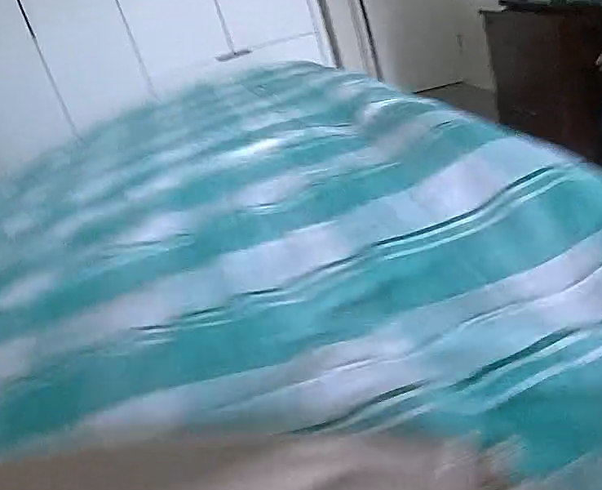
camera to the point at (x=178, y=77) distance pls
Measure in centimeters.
213

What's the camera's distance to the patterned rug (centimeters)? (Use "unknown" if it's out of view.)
unknown

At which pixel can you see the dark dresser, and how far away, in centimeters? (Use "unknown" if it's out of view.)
(x=546, y=60), 142 cm

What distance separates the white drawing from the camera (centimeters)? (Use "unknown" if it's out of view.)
unknown

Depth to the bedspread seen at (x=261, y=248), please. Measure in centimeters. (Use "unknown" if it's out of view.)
49

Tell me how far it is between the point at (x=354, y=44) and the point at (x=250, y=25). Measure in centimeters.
63

